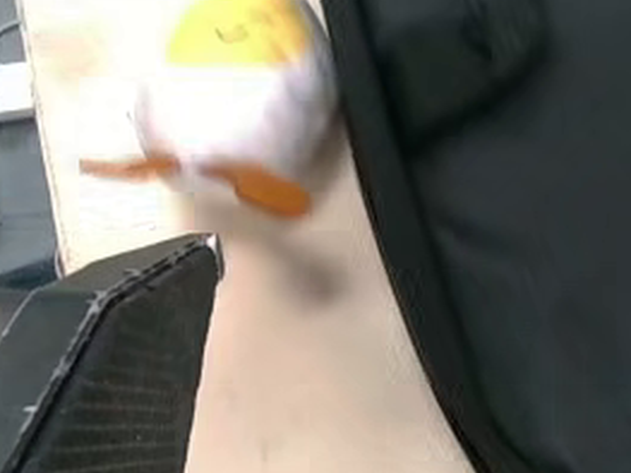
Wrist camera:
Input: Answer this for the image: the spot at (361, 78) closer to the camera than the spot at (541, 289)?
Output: No
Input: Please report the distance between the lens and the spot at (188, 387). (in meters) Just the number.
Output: 0.099
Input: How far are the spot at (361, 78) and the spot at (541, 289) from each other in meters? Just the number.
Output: 0.086
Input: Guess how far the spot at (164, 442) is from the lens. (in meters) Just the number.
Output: 0.090
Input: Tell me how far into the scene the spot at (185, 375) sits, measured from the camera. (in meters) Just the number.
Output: 0.098
